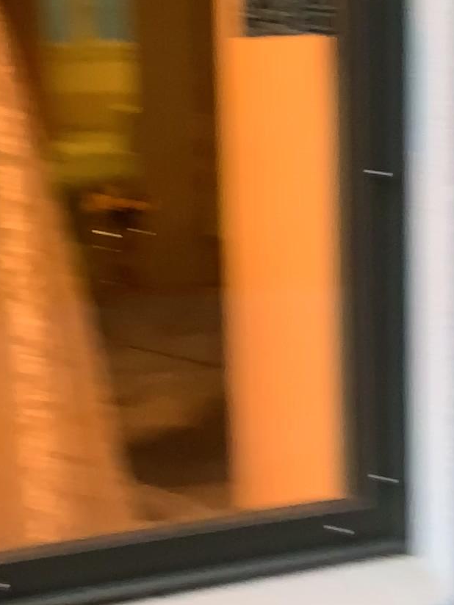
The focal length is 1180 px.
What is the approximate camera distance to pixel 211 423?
3.61 meters

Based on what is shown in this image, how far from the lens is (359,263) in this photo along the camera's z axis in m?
1.77

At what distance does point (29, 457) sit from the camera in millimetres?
2413

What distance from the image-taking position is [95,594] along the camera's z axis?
1.76m

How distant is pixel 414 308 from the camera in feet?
5.49

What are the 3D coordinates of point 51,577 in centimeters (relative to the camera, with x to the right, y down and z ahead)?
(-26, 40, 175)

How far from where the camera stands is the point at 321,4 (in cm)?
173

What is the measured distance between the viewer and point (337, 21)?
1.71 meters

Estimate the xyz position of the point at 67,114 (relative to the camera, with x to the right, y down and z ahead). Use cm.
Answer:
(-63, -74, 463)

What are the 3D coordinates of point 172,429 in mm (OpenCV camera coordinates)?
(-164, 378, 3562)

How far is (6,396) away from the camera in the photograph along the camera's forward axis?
7.74 ft

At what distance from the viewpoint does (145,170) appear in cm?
473
